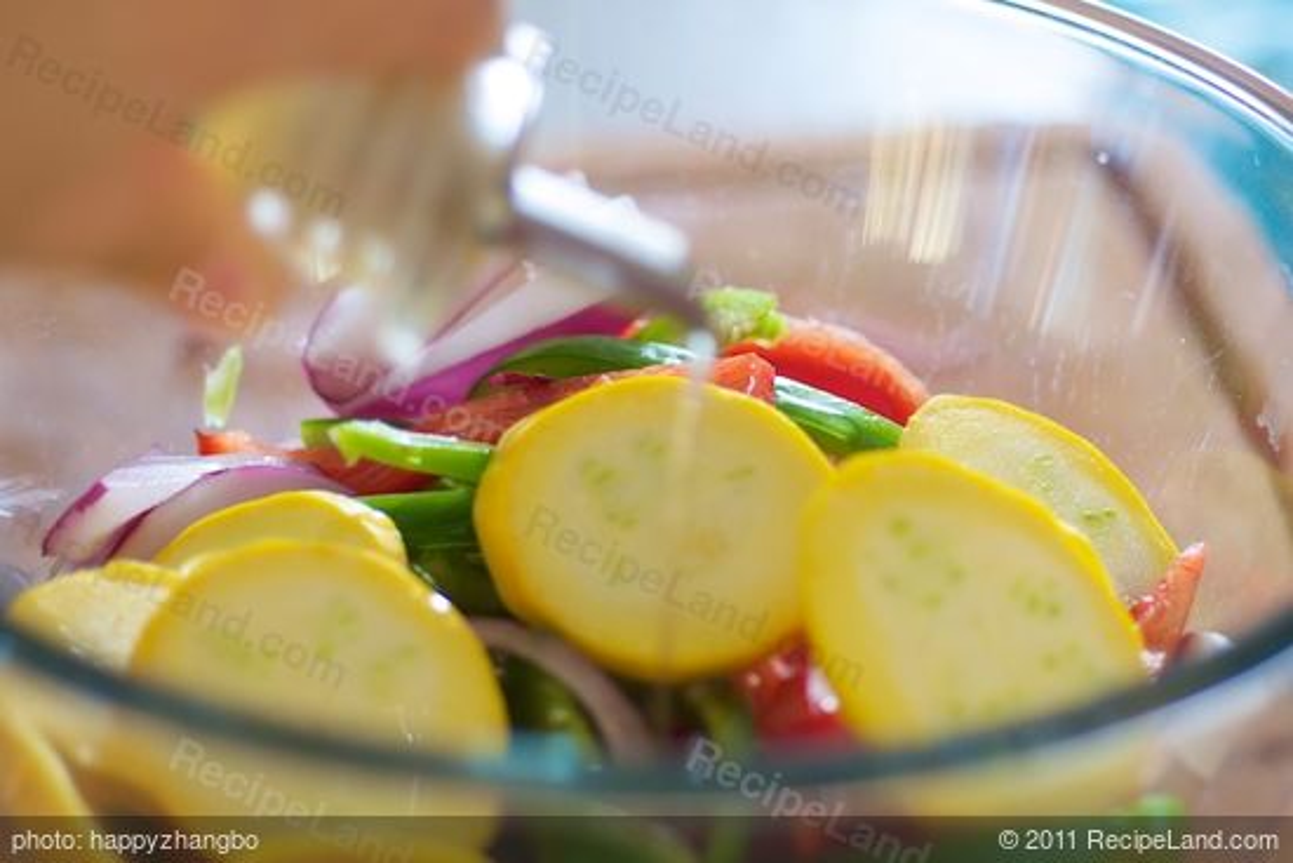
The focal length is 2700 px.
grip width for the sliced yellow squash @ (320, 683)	1.8 inches
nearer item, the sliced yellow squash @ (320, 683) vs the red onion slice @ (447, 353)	the sliced yellow squash
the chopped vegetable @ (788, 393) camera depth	16.0 inches
